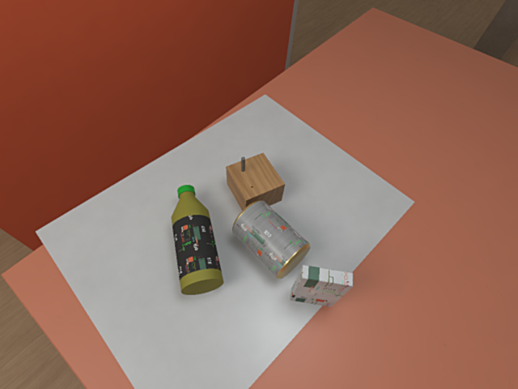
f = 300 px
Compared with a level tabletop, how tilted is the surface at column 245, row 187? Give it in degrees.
0
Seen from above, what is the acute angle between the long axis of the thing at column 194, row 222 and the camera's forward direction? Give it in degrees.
20
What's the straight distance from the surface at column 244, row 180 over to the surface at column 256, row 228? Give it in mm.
104
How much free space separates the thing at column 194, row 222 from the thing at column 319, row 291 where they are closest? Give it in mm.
103
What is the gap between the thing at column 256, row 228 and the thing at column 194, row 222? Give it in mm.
30
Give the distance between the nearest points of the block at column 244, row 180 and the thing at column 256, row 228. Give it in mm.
10
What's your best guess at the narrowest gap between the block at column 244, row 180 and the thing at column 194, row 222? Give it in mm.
60
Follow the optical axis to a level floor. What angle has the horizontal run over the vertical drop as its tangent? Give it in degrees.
33
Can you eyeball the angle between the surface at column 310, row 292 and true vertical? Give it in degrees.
0
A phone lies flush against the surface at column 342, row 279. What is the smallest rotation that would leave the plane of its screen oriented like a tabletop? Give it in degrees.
1
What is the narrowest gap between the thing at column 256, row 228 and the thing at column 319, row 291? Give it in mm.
19
